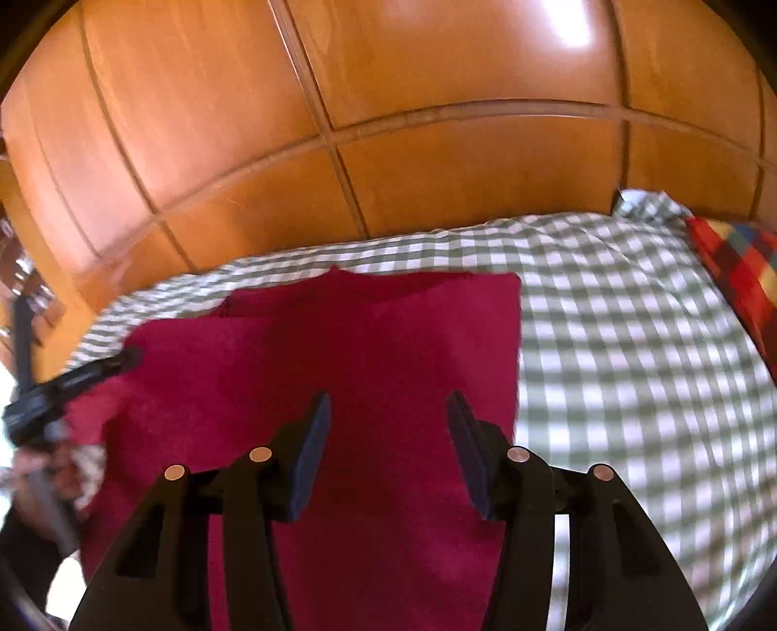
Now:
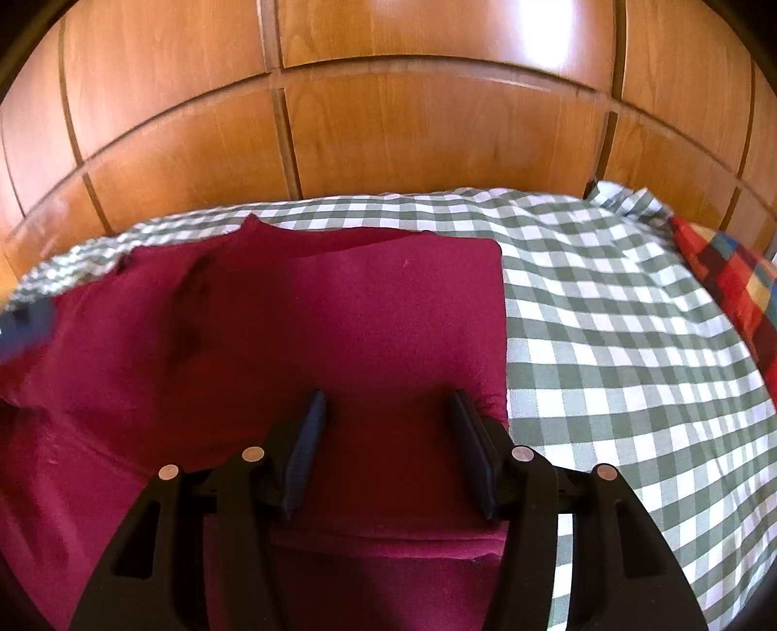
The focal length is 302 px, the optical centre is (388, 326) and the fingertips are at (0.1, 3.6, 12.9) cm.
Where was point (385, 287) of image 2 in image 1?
[422, 322]
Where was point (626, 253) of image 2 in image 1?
[641, 264]
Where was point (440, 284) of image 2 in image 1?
[472, 317]
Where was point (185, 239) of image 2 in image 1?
[277, 281]
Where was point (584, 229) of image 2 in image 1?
[601, 249]
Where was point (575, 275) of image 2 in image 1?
[589, 293]
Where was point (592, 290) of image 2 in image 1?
[602, 305]
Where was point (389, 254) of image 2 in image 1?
[436, 295]
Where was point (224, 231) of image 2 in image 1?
[311, 275]
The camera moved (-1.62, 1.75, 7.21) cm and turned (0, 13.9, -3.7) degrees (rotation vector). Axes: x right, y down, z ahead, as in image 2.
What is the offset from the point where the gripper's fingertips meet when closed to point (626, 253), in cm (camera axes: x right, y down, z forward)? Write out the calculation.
Same point in image 1: (641, 264)
Lens distortion: too large to triangulate
Estimated depth ≈ 19.9 cm
Right of the camera ≈ 21.1 cm
Down from the camera ≈ -6.5 cm
Offset = (right, down, depth) − fingertips = (21.1, -6.5, 19.9) − (0.1, 3.6, 12.9) = (21.0, -10.1, 7.0) cm
If I closed now, would that point be between the fingertips? no
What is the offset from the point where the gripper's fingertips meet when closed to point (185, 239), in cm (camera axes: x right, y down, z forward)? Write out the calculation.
Same point in image 1: (277, 281)
Lens distortion: too large to triangulate
Estimated depth ≈ 23.4 cm
Right of the camera ≈ -19.7 cm
Down from the camera ≈ -8.4 cm
Offset = (right, down, depth) − fingertips = (-19.7, -8.4, 23.4) − (0.1, 3.6, 12.9) = (-19.8, -12.0, 10.5) cm
If I closed now, would that point be between the fingertips? no
